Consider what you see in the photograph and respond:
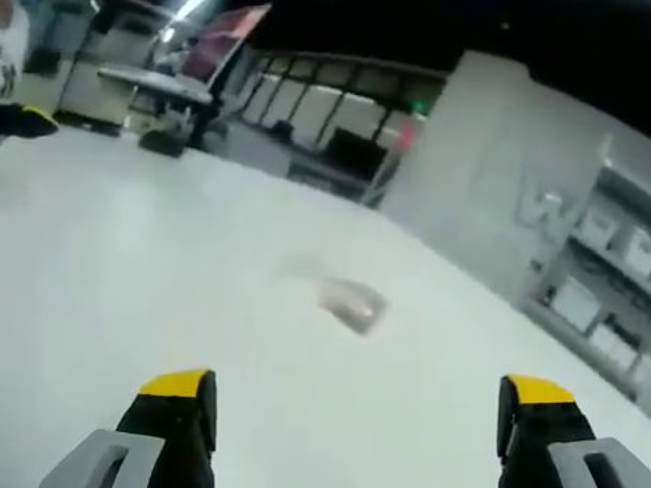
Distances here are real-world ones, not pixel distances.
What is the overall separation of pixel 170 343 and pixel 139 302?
4.1cm

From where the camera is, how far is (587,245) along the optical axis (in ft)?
4.855

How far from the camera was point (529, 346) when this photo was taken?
0.527 meters

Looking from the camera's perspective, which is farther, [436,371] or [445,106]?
[445,106]

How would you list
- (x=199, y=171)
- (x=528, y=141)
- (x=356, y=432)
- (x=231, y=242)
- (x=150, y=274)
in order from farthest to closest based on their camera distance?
1. (x=528, y=141)
2. (x=199, y=171)
3. (x=231, y=242)
4. (x=150, y=274)
5. (x=356, y=432)

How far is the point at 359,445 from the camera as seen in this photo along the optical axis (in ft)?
0.515

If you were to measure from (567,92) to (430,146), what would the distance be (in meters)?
1.666

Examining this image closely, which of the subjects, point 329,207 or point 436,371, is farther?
point 329,207

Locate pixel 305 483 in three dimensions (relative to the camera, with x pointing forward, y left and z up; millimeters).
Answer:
(118, 13, -125)

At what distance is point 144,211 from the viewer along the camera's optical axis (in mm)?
288

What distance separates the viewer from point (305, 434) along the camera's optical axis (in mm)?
151

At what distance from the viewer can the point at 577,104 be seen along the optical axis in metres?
1.893

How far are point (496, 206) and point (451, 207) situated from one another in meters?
0.444

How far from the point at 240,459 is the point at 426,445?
138 mm

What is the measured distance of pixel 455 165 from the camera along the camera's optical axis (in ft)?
8.582

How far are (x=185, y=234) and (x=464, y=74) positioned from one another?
330.7 centimetres

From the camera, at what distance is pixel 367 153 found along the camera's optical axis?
3.175 metres

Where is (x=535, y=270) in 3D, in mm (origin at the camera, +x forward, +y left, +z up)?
(2174, -1874, -247)

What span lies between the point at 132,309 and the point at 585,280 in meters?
2.967

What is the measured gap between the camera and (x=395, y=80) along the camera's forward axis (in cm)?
363.2

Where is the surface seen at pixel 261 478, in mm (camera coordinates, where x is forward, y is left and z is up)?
(111, 34, -116)

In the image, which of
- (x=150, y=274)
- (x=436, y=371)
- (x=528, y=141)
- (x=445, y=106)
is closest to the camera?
(x=150, y=274)

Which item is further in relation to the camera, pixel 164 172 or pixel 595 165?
pixel 595 165
